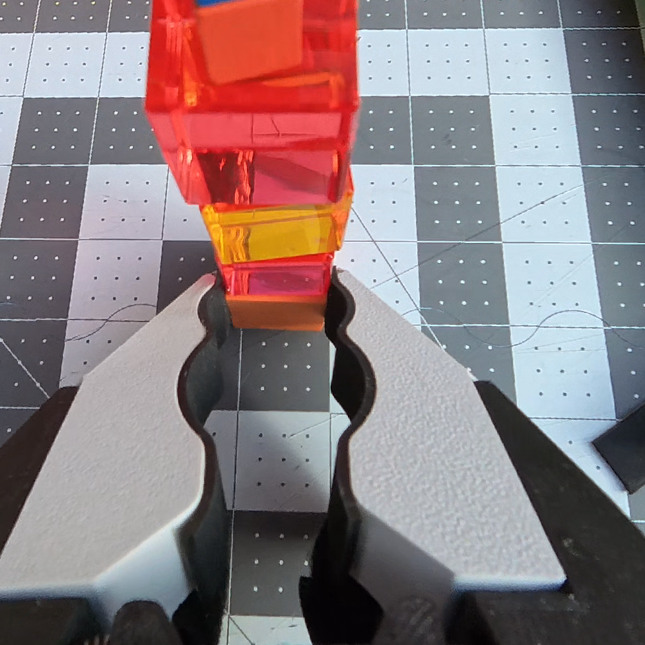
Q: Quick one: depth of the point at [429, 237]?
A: 16.2 cm
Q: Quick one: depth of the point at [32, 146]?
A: 16.6 cm
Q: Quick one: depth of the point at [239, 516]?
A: 13.9 cm
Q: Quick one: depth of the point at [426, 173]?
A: 16.8 cm
